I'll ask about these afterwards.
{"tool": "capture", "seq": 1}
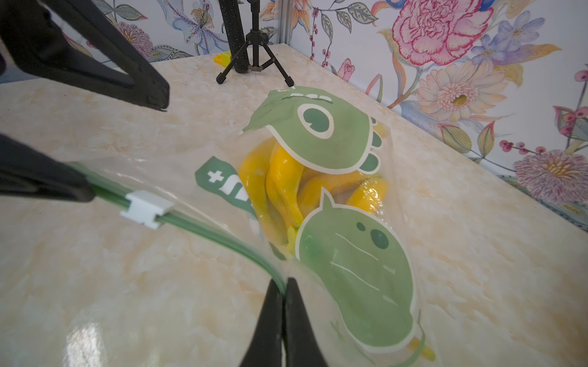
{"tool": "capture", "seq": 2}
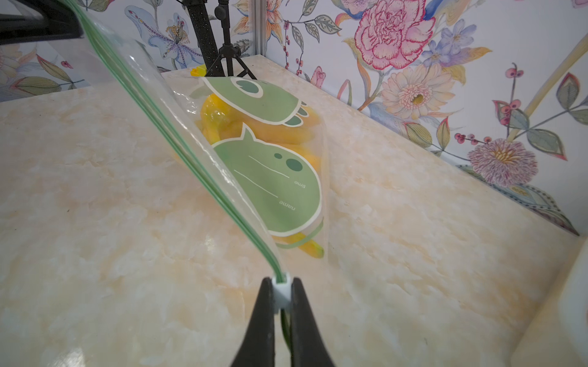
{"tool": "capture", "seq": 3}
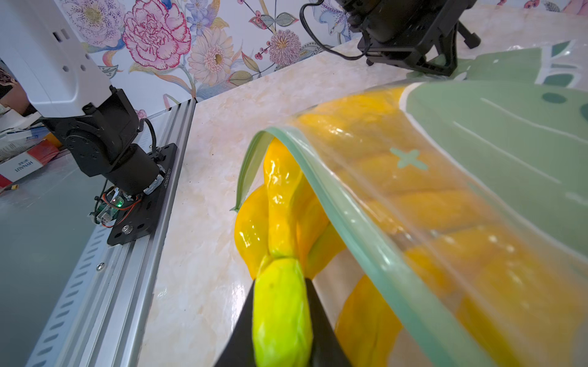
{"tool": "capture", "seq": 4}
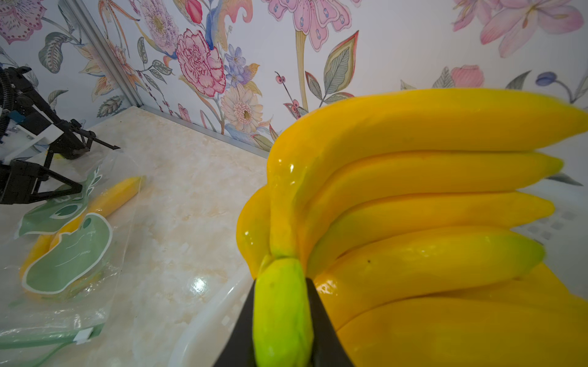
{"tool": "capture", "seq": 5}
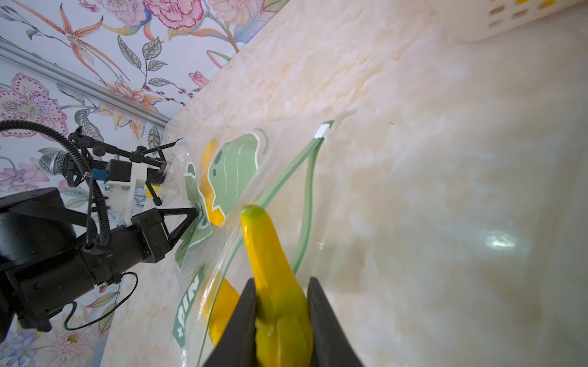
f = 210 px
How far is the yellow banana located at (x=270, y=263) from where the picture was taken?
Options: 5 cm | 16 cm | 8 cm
8 cm

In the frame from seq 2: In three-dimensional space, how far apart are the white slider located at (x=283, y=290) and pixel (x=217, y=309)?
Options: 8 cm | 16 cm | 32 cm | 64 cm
16 cm

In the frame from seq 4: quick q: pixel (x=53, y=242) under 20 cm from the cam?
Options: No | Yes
No

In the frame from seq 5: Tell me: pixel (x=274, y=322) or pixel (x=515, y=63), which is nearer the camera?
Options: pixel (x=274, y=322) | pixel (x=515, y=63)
pixel (x=274, y=322)

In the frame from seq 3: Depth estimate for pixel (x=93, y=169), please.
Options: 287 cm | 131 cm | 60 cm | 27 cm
27 cm

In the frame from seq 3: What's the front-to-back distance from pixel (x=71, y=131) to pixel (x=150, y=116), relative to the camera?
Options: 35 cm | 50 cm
35 cm

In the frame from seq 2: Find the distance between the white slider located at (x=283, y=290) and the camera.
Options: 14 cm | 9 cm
9 cm

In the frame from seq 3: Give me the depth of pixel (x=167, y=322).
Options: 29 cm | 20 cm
20 cm

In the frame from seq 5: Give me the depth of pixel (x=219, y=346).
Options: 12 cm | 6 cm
6 cm

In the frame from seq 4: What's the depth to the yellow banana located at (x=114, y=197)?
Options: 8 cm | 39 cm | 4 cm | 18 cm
39 cm

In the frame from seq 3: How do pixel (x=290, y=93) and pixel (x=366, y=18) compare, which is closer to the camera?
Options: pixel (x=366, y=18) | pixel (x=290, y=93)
pixel (x=366, y=18)

